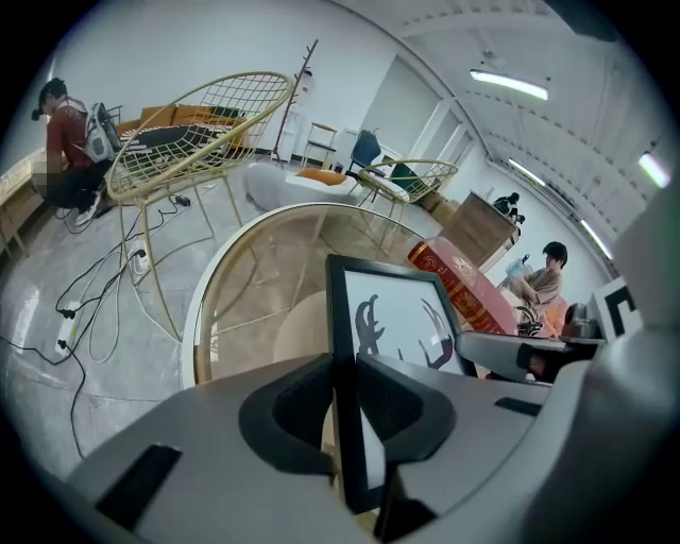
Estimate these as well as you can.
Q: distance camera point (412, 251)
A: 1.0 feet
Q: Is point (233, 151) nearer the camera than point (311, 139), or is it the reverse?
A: point (233, 151)
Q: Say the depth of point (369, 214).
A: 1.3 feet
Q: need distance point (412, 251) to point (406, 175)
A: 10.8 feet
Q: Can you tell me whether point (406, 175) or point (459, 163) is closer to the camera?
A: point (406, 175)
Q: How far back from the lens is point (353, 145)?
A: 7.3 feet
